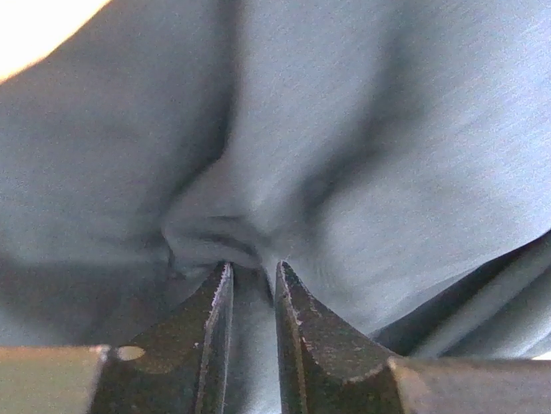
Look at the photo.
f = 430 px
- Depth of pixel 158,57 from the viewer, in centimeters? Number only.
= 11.3
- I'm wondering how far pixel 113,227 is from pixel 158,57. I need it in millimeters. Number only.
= 60
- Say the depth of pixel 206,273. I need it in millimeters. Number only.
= 156
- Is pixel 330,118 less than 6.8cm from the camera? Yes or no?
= no
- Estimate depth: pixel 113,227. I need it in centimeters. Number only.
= 14.3
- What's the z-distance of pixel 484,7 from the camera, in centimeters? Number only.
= 11.1
